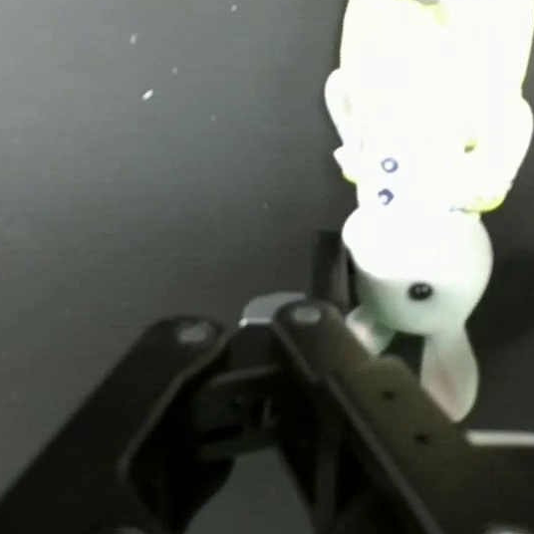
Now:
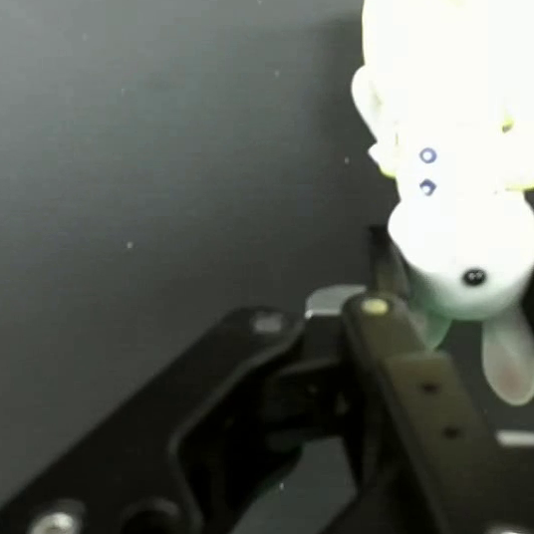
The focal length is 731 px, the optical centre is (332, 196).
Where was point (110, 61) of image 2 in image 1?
[110, 274]
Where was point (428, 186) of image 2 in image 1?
moved
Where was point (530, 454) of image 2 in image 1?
on the gripper
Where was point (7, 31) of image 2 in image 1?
[1, 251]
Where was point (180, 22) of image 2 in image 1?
[183, 232]
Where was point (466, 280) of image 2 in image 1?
moved
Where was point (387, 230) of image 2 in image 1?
moved
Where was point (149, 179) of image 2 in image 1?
hidden
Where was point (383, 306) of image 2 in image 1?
on the gripper
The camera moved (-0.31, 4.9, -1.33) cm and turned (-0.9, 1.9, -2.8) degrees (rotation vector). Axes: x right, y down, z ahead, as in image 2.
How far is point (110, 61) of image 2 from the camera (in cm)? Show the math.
Same point in image 1: (110, 274)
Lens distortion: small
Corrected for the turn = (110, 274) rotated by (0.9, -1.9, 2.8) degrees = (80, 252)
Shift in y = 252 - 61 = 191 px
Pixels from centre = 252 - 196 = 56 px
Depth = (focal length × move down - pixels from centre × move ahead) / shift = (731 × 4.9 - 56 × (-1.33)) / 191 = (3581.9 - (-74.48)) / 191 = 3656.38 / 191 = 19.1 cm
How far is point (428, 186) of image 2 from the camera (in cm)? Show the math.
Same point in image 1: it moved, so can't triangulate
Depth by eye ≈ 15.0 cm
